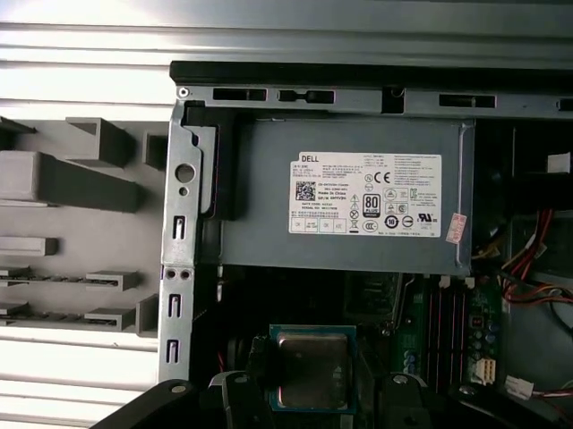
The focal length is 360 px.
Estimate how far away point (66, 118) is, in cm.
31.0
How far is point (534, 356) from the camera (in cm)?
32.3
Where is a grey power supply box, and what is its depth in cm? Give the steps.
Pixel: (340, 205)
Endpoints: (237, 189), (471, 198)
Size in pixels = sqrt((471 - 237)**2 + (198 - 189)**2) = 234 px
Actual size ~ 12.0 cm
Distance = focal length * actual size / size in pixels = 360 * 12.0 / 234 = 18.5 cm
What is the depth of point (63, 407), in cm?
35.4
